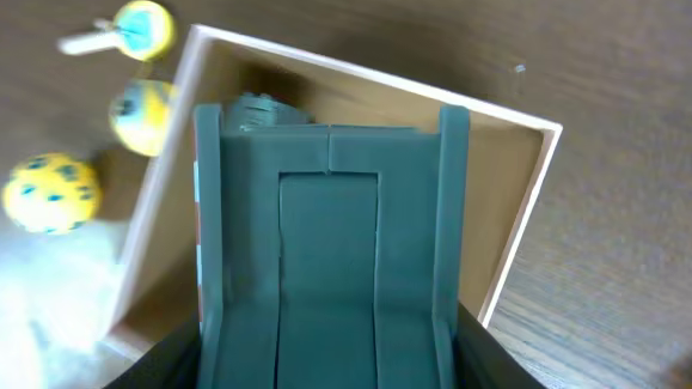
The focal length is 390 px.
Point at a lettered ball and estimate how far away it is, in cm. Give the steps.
Location: (50, 192)
Edges: (51, 153), (51, 233)
Size in pixels = 233 - 153 = 80 px
True size: about 6.4 cm
Depth = focal length * true size / size in pixels = 390 * 6.4 / 80 = 31.2 cm
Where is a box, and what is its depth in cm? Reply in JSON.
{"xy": [234, 64], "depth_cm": 24.5}
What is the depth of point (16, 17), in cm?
38.7
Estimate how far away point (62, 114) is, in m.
0.366
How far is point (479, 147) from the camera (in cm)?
25.7
